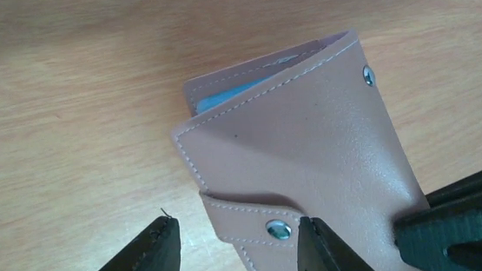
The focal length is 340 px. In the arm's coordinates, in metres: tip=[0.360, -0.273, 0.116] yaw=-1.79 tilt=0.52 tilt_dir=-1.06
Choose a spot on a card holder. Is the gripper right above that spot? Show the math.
Card holder: pixel (290, 139)
Going straight down, the gripper lands at: (167, 154)
Offset right in the picture ≈ 0.024 m
Offset up in the picture ≈ 0.024 m
Picture right, in the arm's axes = (cos(yaw), sin(yaw)) = (cos(-1.79), sin(-1.79)) = (-0.217, -0.976)
Picture up, in the arm's axes = (-sin(yaw), cos(yaw)) = (0.976, -0.217)
Move = offset right * picture right + offset up * picture up = 0.024 * (-0.217, -0.976) + 0.024 * (0.976, -0.217) = (0.018, -0.029) m
Goal = tip + move = (0.360, -0.273) + (0.018, -0.029) = (0.378, -0.302) m
Length of the move = sqrt(0.018^2 + (-0.029)^2) = 0.034 m
Lined up (within 0.02 m)? 0.034 >= 0.02, so no
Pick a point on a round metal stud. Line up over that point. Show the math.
Round metal stud: pixel (279, 229)
Going straight down, the gripper lands at: (167, 154)
Offset right in the picture ≈ 0.024 m
Offset up in the picture ≈ -0.011 m
Picture right, in the arm's axes = (cos(yaw), sin(yaw)) = (cos(-1.79), sin(-1.79)) = (-0.217, -0.976)
Picture up, in the arm's axes = (-sin(yaw), cos(yaw)) = (0.976, -0.217)
Move = offset right * picture right + offset up * picture up = 0.024 * (-0.217, -0.976) + (-0.011) * (0.976, -0.217) = (-0.016, -0.021) m
Goal = tip + move = (0.360, -0.273) + (-0.016, -0.021) = (0.344, -0.294) m
Length of the move = sqrt((-0.016)^2 + (-0.021)^2) = 0.026 m
Lined up to begin with (within 0.02 m)? 0.026 >= 0.02, so no
